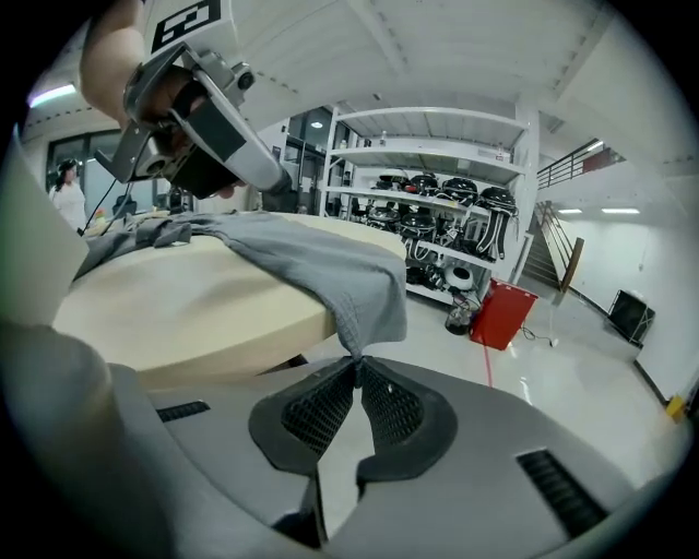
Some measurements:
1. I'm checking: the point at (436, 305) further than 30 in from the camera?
Yes
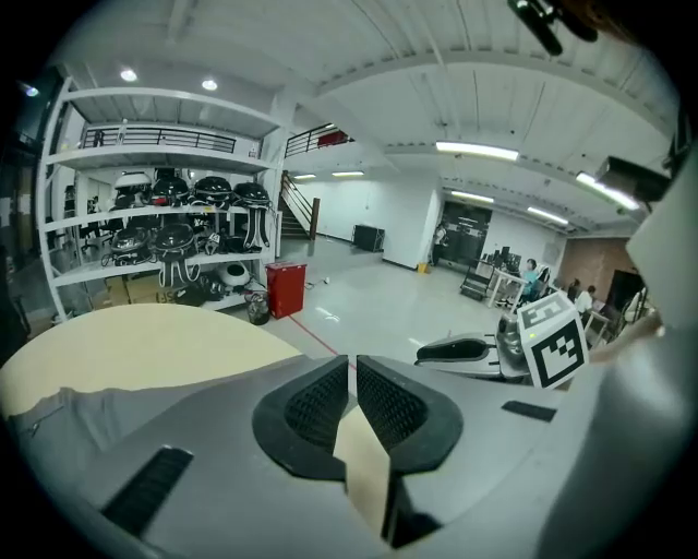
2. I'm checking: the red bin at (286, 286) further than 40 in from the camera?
Yes
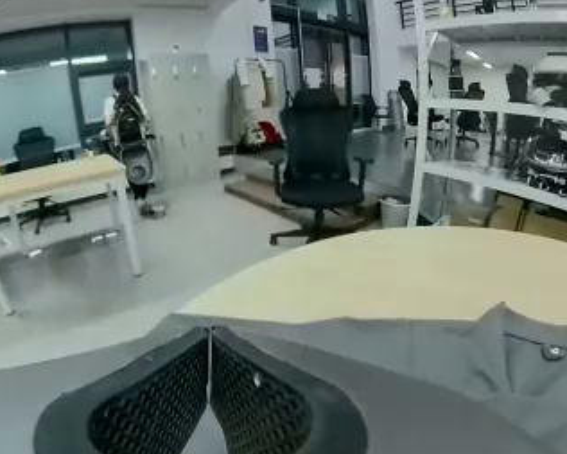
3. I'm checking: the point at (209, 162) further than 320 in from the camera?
No
